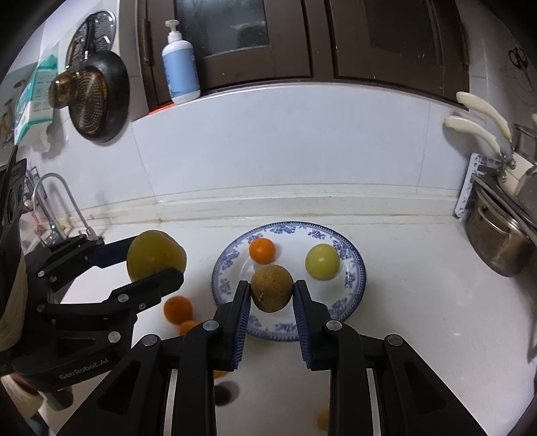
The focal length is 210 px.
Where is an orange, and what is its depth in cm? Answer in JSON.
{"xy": [261, 249], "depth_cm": 29.7}
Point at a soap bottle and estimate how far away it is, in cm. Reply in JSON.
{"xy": [174, 65], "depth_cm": 24.6}
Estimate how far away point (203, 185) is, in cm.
39.8
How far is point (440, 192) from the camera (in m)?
0.339
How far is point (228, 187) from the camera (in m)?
0.396
